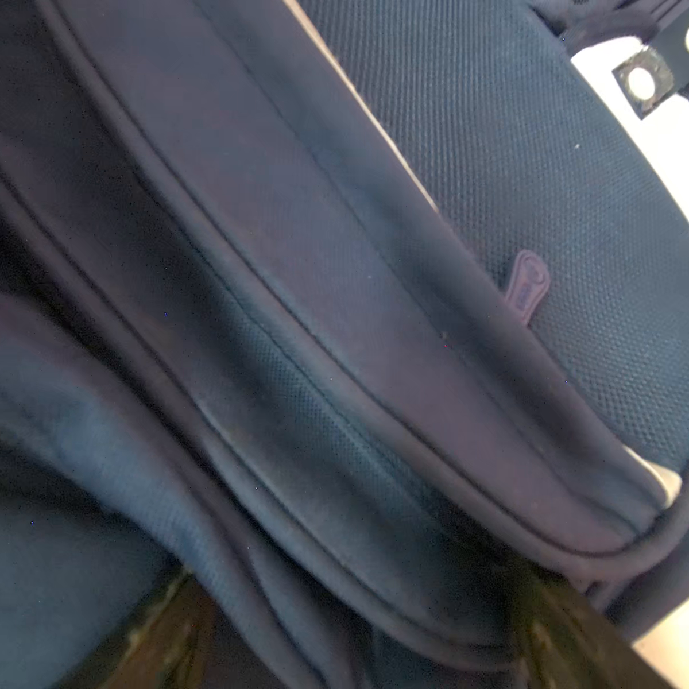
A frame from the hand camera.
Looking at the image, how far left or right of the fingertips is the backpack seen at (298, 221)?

left 1.6 centimetres

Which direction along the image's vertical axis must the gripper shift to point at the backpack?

up

